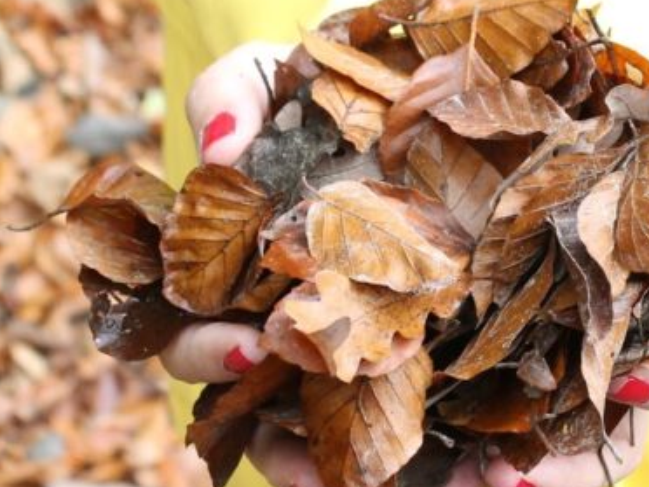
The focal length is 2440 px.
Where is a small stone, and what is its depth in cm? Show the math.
Location: (105, 133)
Edges: (68, 138), (147, 128)
Apparent size = √((147 − 68)² + (138 − 128)²) = 80 px
True size ≈ 7.0 cm
Depth = focal length × true size / apparent size = 2440 × 7.0 / 80 = 213.5 cm
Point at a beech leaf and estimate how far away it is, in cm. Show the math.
Location: (499, 21)
Edges: (412, 41), (576, 2)
Apparent size = √((576 − 412)² + (41 − 2)²) = 169 px
True size ≈ 5.7 cm
Depth = focal length × true size / apparent size = 2440 × 5.7 / 169 = 82.3 cm
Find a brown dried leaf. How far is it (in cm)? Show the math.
Location: (363, 318)
Edges: (295, 325), (457, 306)
Apparent size = √((457 − 295)² + (325 − 306)²) = 163 px
True size ≈ 5.1 cm
Depth = focal length × true size / apparent size = 2440 × 5.1 / 163 = 76.3 cm
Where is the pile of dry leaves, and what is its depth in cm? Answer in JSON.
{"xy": [440, 246], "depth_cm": 79.5}
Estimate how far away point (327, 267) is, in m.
0.769
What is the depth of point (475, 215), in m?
0.811
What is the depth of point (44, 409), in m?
1.885
